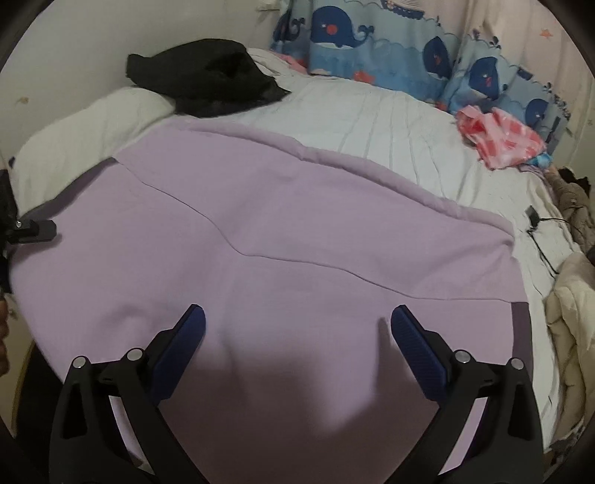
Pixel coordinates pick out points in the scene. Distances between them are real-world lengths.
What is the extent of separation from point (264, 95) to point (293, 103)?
10.1 centimetres

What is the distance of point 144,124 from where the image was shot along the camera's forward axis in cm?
44.7

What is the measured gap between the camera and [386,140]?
0.491 m

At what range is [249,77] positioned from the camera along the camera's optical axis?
1.733ft

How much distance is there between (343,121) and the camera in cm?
56.1

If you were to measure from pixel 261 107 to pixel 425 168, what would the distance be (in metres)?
0.506

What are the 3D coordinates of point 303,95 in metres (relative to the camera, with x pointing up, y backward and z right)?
(0.534, -0.699, 0.027)

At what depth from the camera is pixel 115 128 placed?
36.7 cm

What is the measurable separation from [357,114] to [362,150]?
0.912 ft

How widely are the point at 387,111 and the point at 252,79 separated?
1.499 feet

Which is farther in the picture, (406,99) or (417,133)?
(406,99)

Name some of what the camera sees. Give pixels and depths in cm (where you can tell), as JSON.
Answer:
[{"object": "black cable", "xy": [532, 216]}, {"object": "large lilac garment", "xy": [298, 223]}, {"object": "white striped duvet", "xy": [372, 123], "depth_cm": 57.4}, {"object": "pink-red checked cloth", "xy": [498, 142]}, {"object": "black garment", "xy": [208, 82], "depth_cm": 47.9}]

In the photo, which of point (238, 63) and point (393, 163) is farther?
point (238, 63)

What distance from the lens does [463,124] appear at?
590mm

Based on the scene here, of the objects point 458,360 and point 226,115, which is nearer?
point 458,360

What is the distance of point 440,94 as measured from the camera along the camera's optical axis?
78.2cm

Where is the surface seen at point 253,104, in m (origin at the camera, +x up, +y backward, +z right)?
(0.432, -0.609, -0.130)

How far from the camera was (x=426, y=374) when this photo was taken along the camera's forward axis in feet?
0.238
